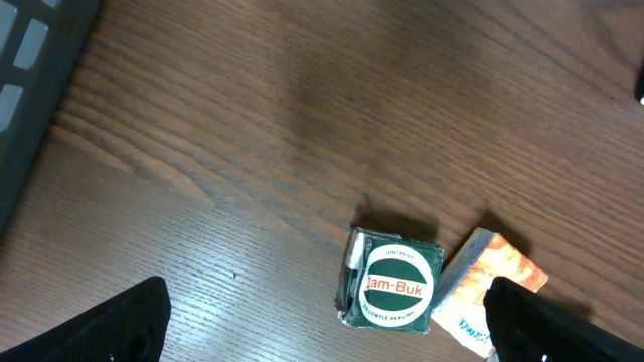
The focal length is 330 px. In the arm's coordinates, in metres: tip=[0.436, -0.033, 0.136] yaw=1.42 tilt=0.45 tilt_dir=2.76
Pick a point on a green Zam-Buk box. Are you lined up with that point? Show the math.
Green Zam-Buk box: pixel (392, 264)
Going straight down, the gripper lands at: (301, 224)
Gap right in the image: about 0.058 m
Gap up in the image: about -0.023 m
Image right, in the arm's axes = (cos(yaw), sin(yaw)) = (cos(1.42), sin(1.42)) = (0.150, 0.989)
Image up, in the arm's axes = (-sin(yaw), cos(yaw)) = (-0.989, 0.150)
Move = gap right * image right + gap up * image up = 0.058 * (0.150, 0.989) + (-0.023) * (-0.989, 0.150) = (0.031, 0.054) m
Goal = tip + move = (0.436, -0.033) + (0.031, 0.054) = (0.467, 0.021) m
Length of the move = sqrt(0.031^2 + 0.054^2) = 0.062 m
Lined up (within 0.02 m)? 0.062 >= 0.02, so no
